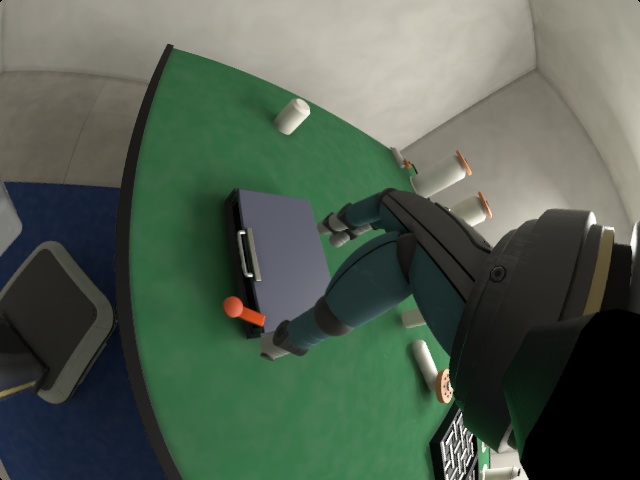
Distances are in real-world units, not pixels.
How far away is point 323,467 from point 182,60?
3.505 feet

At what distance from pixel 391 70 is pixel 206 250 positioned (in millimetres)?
2144

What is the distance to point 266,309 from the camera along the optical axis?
35.0cm

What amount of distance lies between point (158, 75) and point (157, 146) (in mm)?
245

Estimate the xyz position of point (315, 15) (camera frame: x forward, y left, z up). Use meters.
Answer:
(1.095, 0.030, 1.483)

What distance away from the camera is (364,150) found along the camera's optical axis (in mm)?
1035

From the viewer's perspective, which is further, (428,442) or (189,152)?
(428,442)

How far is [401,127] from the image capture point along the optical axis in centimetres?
249.1

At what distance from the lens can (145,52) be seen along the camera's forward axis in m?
0.928

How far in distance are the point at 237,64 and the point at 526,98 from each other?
9.925ft

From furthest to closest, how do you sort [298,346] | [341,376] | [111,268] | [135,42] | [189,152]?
[135,42] > [111,268] > [341,376] > [189,152] > [298,346]

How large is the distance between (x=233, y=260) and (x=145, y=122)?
0.339 m

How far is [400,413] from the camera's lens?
528 millimetres

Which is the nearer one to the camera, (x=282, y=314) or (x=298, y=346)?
(x=298, y=346)

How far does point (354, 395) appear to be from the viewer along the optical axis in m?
0.457

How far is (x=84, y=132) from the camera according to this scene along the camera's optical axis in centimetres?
77.2

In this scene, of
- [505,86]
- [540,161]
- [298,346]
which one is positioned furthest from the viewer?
[505,86]

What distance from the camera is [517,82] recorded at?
172.7cm

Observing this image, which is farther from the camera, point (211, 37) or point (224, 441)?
point (211, 37)

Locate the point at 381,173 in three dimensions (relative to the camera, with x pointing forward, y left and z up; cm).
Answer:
(105.8, -28.5, 30.8)

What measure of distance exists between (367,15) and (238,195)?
1728 millimetres

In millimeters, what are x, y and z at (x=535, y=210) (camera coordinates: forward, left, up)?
(1779, -2247, 308)

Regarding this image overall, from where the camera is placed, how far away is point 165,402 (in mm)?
230
